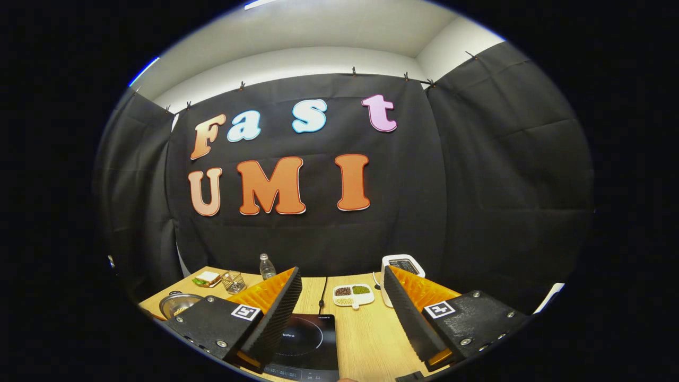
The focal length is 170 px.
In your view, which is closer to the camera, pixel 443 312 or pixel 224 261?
pixel 443 312

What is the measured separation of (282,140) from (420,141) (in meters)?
0.66

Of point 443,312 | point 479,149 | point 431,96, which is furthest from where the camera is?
point 431,96

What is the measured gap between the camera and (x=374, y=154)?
742 mm

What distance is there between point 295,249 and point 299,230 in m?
0.11

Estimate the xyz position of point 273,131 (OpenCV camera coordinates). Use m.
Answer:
(-0.299, -0.418, 0.734)

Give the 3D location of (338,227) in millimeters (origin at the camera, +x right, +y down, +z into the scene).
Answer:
(12, 98, 769)

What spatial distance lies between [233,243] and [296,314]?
57.0 centimetres

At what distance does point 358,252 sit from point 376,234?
12.5 centimetres

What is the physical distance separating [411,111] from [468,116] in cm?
30.8

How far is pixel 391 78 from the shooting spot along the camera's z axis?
0.71 meters

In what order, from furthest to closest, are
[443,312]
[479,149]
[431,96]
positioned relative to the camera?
[431,96] → [479,149] → [443,312]

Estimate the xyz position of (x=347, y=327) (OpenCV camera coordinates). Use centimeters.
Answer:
(3.1, 38.5, 38.0)

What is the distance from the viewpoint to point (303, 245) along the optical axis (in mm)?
777

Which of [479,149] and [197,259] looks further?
[197,259]

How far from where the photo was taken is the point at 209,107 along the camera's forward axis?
0.72m

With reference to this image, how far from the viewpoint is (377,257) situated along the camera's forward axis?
781mm

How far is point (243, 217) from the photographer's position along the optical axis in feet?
2.54

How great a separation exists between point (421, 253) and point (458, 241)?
19.9cm

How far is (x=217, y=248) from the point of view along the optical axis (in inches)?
31.39

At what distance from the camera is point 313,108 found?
0.72 metres

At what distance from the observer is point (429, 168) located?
73.3 centimetres
